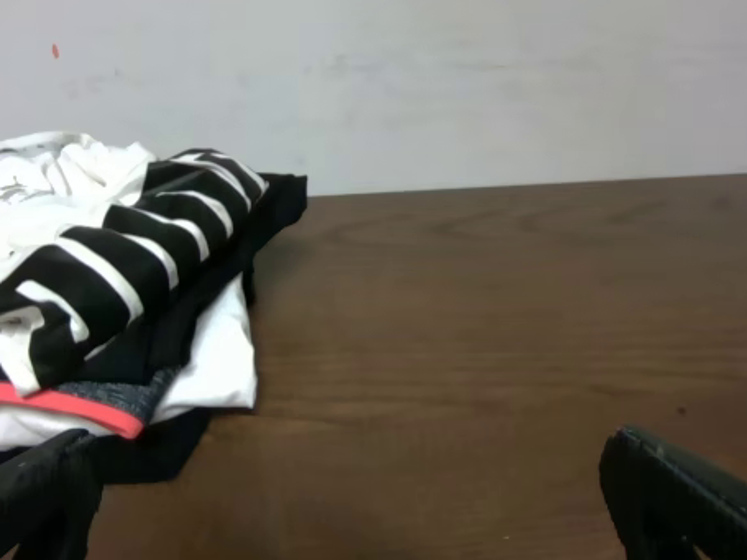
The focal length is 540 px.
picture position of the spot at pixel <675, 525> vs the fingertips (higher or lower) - lower
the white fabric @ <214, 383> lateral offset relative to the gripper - 80 mm left
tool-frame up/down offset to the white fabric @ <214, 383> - 119 mm down
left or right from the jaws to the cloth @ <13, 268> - left
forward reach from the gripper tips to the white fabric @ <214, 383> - 171 mm
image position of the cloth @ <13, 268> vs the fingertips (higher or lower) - higher
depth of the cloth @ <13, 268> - 250 mm
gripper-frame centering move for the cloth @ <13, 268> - 161 mm left and 38 mm down
